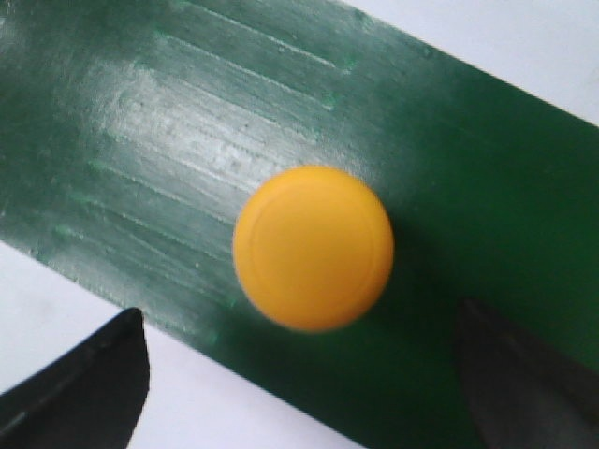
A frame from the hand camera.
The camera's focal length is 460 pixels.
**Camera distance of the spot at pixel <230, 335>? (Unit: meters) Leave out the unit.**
0.180

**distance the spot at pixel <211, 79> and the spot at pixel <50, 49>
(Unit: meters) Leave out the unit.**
0.066

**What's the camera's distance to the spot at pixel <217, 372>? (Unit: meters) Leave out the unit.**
0.248

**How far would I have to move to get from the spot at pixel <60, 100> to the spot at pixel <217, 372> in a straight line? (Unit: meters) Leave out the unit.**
0.153

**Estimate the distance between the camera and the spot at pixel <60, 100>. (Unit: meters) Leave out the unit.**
0.184

